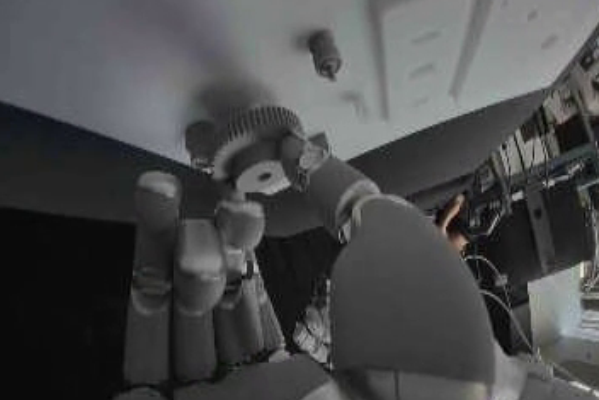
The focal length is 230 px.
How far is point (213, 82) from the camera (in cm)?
11.1
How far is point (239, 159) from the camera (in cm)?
13.0
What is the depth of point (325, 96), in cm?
14.5
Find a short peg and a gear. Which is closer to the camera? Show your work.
Short peg: at (324, 50), depth ≈ 9.5 cm
Gear: at (254, 143), depth ≈ 12.7 cm
Compare the depths: 9.5 < 12.7
Closer to the camera: short peg
